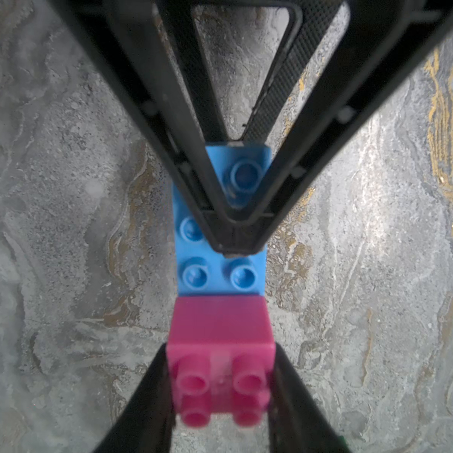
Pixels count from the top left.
Q: The pink brick seen at (x=219, y=350) — how wide is it in reality?
1: 3.0 cm
2: 1.6 cm
A: 1
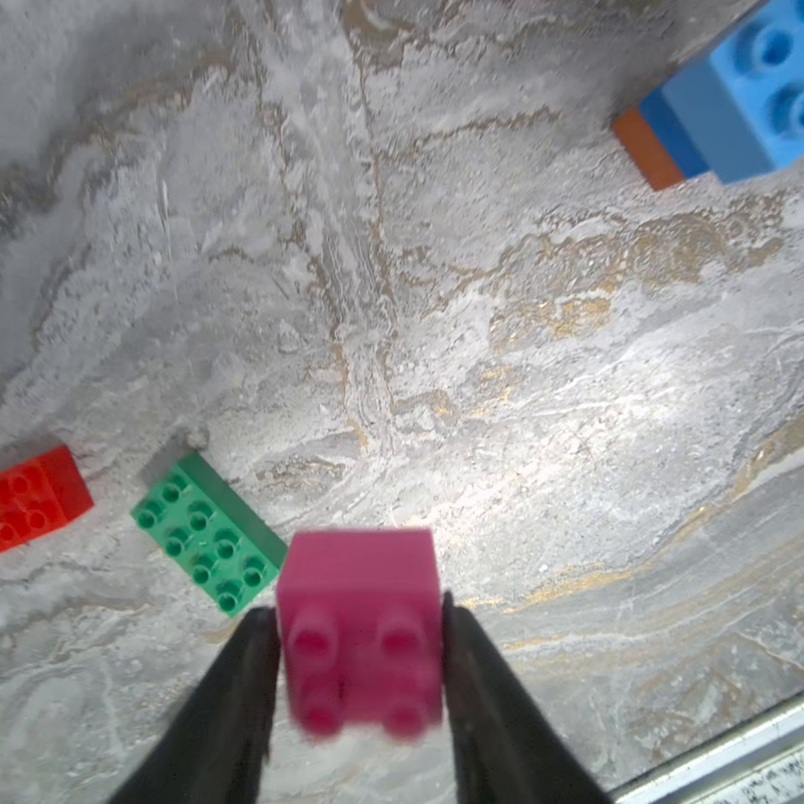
Q: The pink square brick seen at (x=360, y=604) — how wide is it in reality?
1: 1.4 cm
2: 3.0 cm
A: 2
